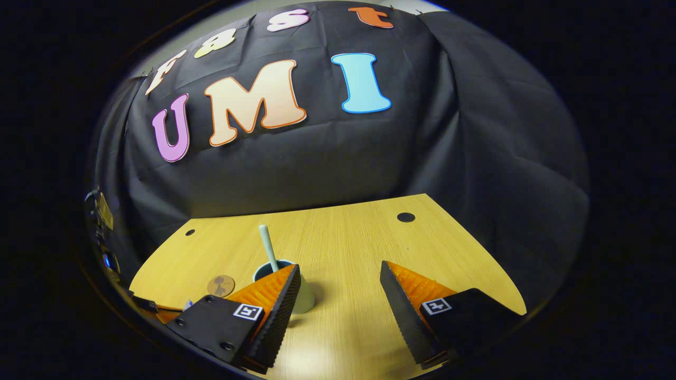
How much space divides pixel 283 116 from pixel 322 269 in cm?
50.9

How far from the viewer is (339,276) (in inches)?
11.83

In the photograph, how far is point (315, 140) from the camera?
523 millimetres

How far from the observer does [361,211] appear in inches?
21.59

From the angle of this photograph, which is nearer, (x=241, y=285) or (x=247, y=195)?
(x=241, y=285)

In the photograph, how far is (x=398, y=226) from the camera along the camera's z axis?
0.43 metres

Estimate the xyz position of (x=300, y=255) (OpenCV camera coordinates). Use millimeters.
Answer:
(-91, 167, 378)

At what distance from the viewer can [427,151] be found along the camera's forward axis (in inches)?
23.01

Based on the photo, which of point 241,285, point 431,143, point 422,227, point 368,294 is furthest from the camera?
point 431,143

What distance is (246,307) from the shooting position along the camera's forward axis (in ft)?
0.21

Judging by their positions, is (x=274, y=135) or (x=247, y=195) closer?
(x=274, y=135)

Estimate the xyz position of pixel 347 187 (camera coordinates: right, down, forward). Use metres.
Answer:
(0.032, -0.028, 0.609)

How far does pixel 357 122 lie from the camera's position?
510 millimetres

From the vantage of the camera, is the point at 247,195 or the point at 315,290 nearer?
the point at 315,290

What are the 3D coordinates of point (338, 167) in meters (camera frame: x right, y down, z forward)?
(0.002, -0.104, 0.572)

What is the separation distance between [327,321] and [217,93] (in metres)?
0.79

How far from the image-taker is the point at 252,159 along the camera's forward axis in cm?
52.7

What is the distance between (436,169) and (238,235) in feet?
2.61

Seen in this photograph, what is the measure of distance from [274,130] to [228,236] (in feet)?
1.43

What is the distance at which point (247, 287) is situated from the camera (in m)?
0.09

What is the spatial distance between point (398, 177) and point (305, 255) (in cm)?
45.5

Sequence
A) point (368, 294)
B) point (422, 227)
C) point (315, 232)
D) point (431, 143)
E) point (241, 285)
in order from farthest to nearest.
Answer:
1. point (431, 143)
2. point (315, 232)
3. point (422, 227)
4. point (241, 285)
5. point (368, 294)

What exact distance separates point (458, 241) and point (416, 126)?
18.25 inches
